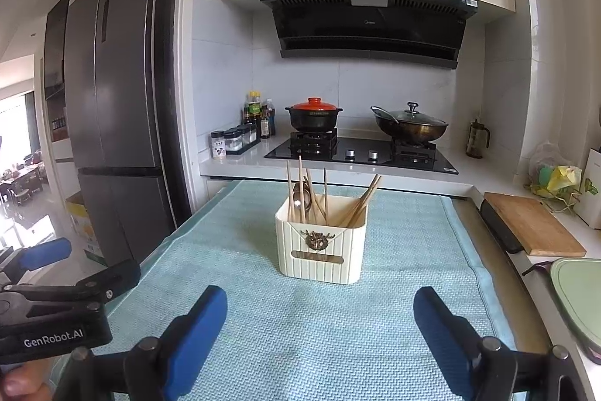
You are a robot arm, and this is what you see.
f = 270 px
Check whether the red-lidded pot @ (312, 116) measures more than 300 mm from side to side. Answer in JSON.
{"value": false}

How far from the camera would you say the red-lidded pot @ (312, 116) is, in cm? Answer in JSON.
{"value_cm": 106.3}

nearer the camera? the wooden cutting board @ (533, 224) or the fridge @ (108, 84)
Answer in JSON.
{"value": "wooden cutting board"}

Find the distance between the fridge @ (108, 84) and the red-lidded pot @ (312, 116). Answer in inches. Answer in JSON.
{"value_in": 38.5}

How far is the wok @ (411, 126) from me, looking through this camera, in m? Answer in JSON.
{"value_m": 0.949}

